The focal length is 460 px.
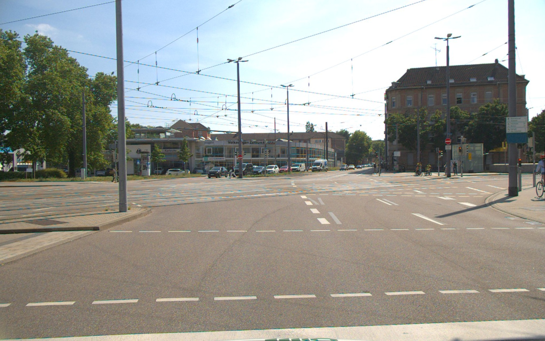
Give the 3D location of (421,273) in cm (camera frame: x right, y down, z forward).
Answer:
(212, 147, 672)

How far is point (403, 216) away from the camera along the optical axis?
47.9 feet

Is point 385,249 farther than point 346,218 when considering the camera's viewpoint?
No

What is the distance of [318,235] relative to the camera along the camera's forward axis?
10.5 m

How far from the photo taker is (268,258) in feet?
25.7

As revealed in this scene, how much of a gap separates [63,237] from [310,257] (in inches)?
218

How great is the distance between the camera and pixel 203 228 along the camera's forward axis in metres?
11.7

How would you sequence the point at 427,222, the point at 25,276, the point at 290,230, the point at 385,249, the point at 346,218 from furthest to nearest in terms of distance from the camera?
the point at 346,218 → the point at 427,222 → the point at 290,230 → the point at 385,249 → the point at 25,276

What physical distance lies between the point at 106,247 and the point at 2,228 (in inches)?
154

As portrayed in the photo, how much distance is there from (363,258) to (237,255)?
87.3 inches

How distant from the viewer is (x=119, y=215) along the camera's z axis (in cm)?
1333

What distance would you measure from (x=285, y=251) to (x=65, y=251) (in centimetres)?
403

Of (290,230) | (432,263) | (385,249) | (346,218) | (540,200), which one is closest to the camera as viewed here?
(432,263)

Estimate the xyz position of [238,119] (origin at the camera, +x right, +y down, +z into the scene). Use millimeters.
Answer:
(-4750, -5627, 55679)

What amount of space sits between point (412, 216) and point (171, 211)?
8.03 m

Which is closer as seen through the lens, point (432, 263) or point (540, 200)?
point (432, 263)

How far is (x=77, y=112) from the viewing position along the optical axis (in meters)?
65.9

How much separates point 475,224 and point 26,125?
64160mm

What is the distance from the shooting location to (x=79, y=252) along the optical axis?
8172mm

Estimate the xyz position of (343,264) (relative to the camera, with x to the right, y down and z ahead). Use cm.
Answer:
(108, 150, 751)

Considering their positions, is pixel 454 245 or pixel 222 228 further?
pixel 222 228

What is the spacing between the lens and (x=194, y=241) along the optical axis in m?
9.52

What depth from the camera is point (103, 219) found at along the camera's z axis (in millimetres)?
12368
